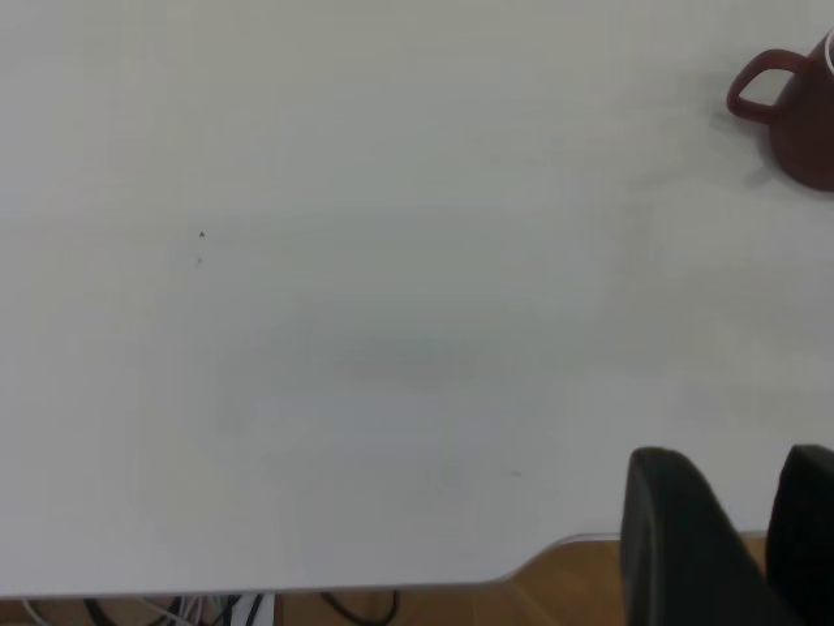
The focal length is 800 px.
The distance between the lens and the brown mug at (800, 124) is 0.54 m.
